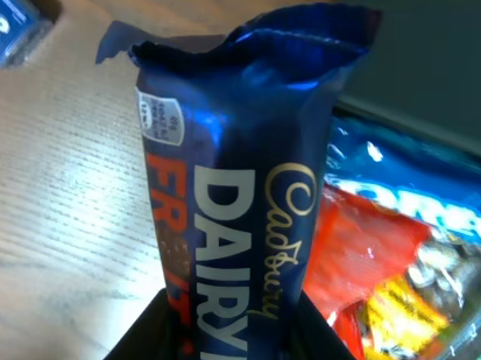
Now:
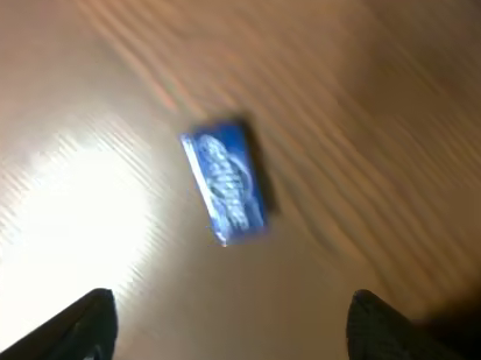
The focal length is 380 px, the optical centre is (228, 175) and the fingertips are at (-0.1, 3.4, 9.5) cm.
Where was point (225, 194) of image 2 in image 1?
out of view
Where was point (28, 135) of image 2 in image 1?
out of view
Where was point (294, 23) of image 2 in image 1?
out of view
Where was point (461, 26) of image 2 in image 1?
out of view
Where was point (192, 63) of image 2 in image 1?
out of view
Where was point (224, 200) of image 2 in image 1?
out of view
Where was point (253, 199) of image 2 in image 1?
out of view
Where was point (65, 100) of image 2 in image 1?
out of view
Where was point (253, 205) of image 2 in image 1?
[2, 0]
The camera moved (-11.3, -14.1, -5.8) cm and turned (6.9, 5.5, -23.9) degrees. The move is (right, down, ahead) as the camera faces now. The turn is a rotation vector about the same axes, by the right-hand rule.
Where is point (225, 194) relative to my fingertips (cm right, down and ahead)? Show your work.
Same point in image 1: out of view, so can't triangulate
Estimated depth ≈ 25.9 cm
Right of the camera = (x − centre x) × depth ÷ focal length = (225 − 228) × 25.9 ÷ 380 = -0.2 cm
Down from the camera = (y − centre y) × depth ÷ focal length = (194 − 175) × 25.9 ÷ 380 = 1.3 cm
From the fingertips = (right, down, depth) − fingertips = (-0.2, 1.3, 25.9) − (-0.1, 3.4, 9.5) = (-0.1, -2.1, 16.4) cm
Is that point where the fingertips would close? no
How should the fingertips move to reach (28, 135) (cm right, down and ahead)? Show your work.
Same point in image 1: out of view, so can't triangulate
Estimated depth ≈ 28.0 cm
Right of the camera ≈ -14.9 cm
Down from the camera ≈ -2.9 cm
From the fingertips = (right, down, depth) − fingertips = (-14.9, -2.9, 28.0) − (-0.1, 3.4, 9.5) = (-14.8, -6.3, 18.5) cm
Is that point where the fingertips would close? no
